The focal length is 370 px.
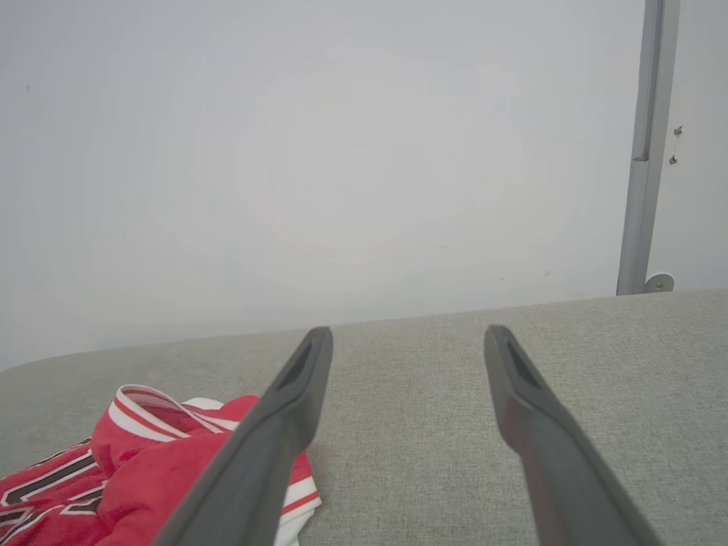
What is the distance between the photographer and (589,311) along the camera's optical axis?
35.3 centimetres

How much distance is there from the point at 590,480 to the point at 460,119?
1.575 ft

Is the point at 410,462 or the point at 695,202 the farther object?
the point at 695,202

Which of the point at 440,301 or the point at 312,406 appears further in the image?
the point at 440,301

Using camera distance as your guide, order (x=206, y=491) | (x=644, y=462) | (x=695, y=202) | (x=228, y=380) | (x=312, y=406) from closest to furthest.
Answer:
(x=206, y=491) → (x=312, y=406) → (x=644, y=462) → (x=228, y=380) → (x=695, y=202)

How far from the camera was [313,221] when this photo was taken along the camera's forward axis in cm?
56.4

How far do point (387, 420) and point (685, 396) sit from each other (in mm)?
216

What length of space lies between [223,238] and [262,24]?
301 millimetres

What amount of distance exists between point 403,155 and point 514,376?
1.498ft

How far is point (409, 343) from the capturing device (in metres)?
0.372

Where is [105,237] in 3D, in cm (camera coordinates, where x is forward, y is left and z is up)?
(64.0, 41.9, 5.7)

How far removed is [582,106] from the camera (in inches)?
17.39

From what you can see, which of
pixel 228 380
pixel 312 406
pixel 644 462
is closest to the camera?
pixel 312 406

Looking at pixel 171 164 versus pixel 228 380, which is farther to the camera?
pixel 171 164

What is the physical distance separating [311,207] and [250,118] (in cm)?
14.0

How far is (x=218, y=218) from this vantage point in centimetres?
58.7

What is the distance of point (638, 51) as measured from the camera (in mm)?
413

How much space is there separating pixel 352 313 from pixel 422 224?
19.1 centimetres

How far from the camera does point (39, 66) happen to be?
1.714ft

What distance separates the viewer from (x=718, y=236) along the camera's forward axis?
19.79 inches

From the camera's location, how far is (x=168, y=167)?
563 millimetres

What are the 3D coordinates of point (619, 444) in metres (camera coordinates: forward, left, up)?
(0.223, -0.164, -0.110)

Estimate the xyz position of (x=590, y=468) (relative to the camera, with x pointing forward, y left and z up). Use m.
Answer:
(0.060, -0.038, -0.033)
